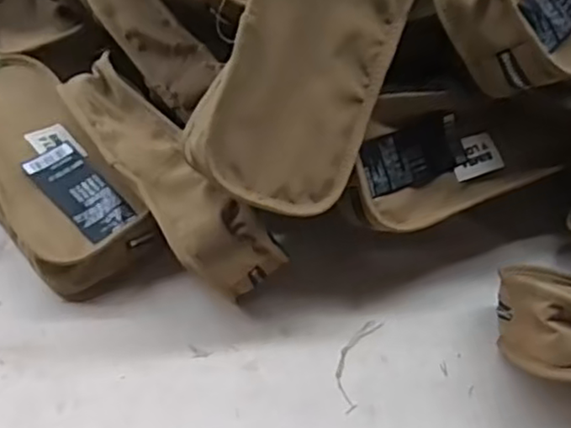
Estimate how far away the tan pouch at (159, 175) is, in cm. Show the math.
Edges: (91, 71), (254, 286)
Real size ≈ 18.4 cm
Size in the image = sqrt((254 - 91)^2 + (286 - 71)^2) = 270 px
Focal length ≈ 660 px
Depth = focal length * real size / size in the image = 660 * 18.4 / 270 = 45.0 cm
